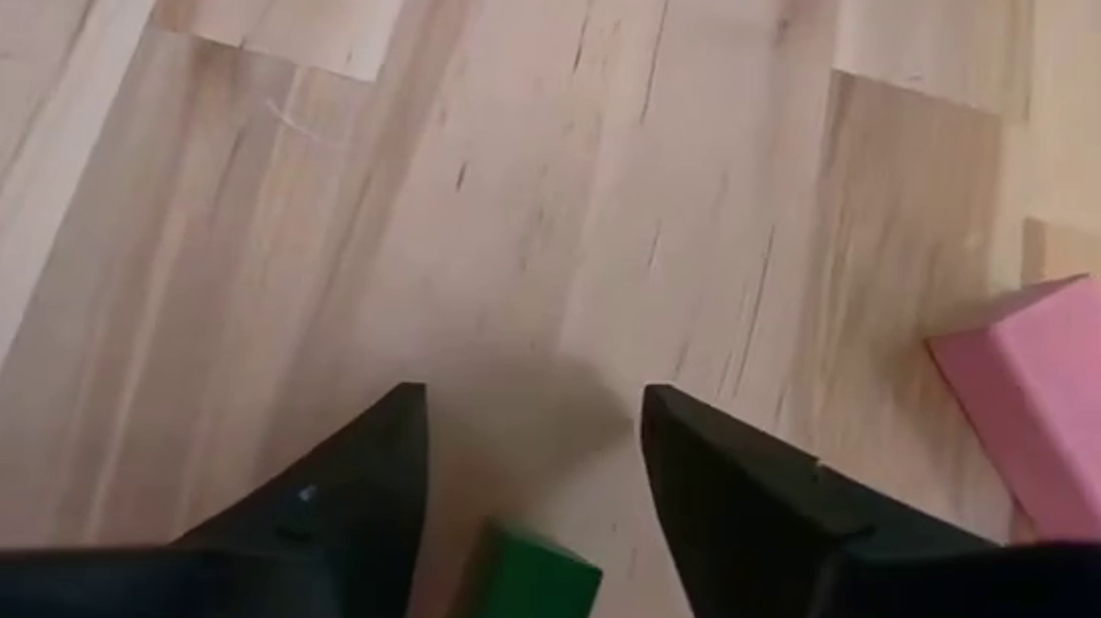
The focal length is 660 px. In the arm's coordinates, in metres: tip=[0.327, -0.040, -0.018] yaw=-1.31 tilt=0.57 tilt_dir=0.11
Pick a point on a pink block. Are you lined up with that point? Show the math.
Pink block: pixel (1037, 409)
Spot straight below the gripper: (548, 409)
Error right in the image: about 0.071 m
Error up in the image: about 0.000 m
Image right, in the arm's axes = (cos(yaw), sin(yaw)) = (cos(-1.31), sin(-1.31)) = (0.258, -0.966)
Image up, in the arm's axes = (-sin(yaw), cos(yaw)) = (0.966, 0.258)
Move = error right * image right + error up * image up = 0.071 * (0.258, -0.966) + 0.000 * (0.966, 0.258) = (0.018, -0.069) m
New position = tip + move = (0.327, -0.040) + (0.018, -0.069) = (0.345, -0.109) m
Distance to move = sqrt(0.018^2 + (-0.069)^2) = 0.071 m
Lined up (within 0.02 m)? 0.071 >= 0.02, so no
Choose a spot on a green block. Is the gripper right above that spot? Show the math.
Green block: pixel (522, 590)
Spot straight below the gripper: (548, 409)
Error right in the image: about -0.007 m
Error up in the image: about -0.025 m
Image right, in the arm's axes = (cos(yaw), sin(yaw)) = (cos(-1.31), sin(-1.31)) = (0.258, -0.966)
Image up, in the arm's axes = (-sin(yaw), cos(yaw)) = (0.966, 0.258)
Move = error right * image right + error up * image up = -0.007 * (0.258, -0.966) + (-0.025) * (0.966, 0.258) = (-0.026, 0.000) m
New position = tip + move = (0.327, -0.040) + (-0.026, 0.000) = (0.301, -0.040) m
Distance to move = sqrt((-0.026)^2 + 0.000^2) = 0.026 m
Lined up (within 0.02 m)? 0.026 >= 0.02, so no
